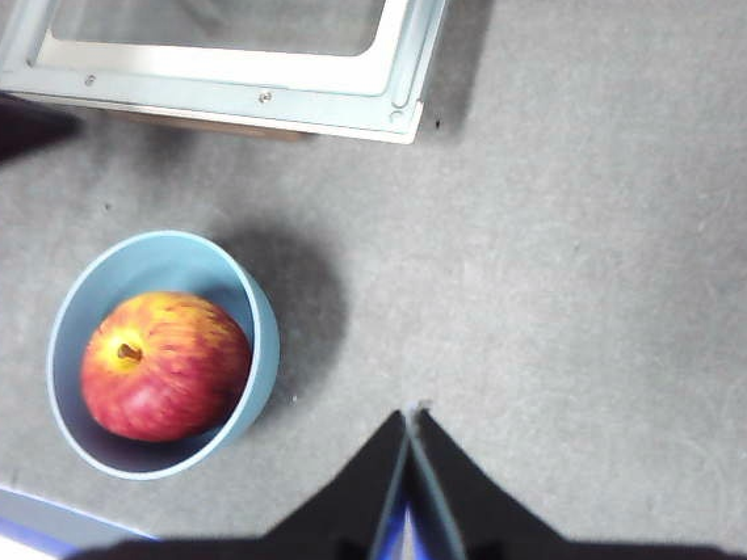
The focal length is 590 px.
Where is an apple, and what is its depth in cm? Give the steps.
Position in the image: (163, 366)
Edge pixels: (165, 291), (165, 441)
Size in the image = 441 - 291 = 150 px
True size: about 7.3 cm
Distance from the camera = focal length * true size / size in the image = 590 * 7.3 / 150 = 28.7 cm
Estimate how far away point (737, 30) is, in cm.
29.6
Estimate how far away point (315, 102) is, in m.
0.31
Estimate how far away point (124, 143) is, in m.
0.40
